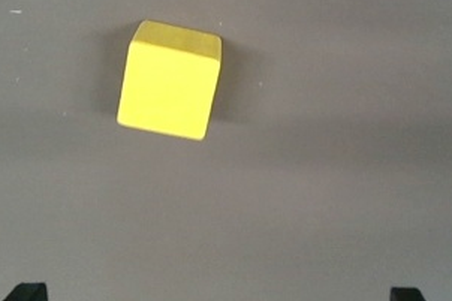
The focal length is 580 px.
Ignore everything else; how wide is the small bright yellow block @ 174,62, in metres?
0.048
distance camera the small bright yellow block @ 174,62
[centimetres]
30.8
